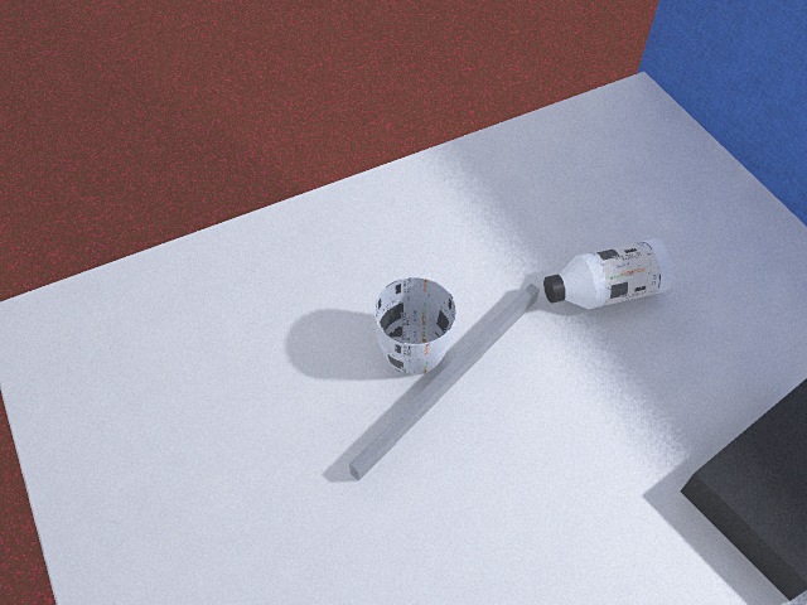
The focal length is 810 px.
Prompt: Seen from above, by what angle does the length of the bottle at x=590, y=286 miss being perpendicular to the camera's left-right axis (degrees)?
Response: 73 deg

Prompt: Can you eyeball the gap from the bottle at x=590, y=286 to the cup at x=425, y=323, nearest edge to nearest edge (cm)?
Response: 12 cm

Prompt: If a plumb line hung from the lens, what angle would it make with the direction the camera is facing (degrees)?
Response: 35 deg

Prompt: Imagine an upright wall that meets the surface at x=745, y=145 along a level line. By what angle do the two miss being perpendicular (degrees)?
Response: 90 deg

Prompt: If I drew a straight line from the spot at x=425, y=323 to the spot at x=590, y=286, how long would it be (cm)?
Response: 18 cm

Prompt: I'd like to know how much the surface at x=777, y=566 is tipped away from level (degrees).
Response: 90 deg

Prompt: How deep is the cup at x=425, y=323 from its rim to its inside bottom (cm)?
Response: 7 cm

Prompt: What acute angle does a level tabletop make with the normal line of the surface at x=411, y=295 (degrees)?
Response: 5 deg

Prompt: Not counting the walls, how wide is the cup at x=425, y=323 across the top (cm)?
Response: 8 cm

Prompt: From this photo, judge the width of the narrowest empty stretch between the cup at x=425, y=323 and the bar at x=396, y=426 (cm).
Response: 1 cm

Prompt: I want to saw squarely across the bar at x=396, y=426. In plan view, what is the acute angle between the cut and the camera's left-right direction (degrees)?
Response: 41 deg

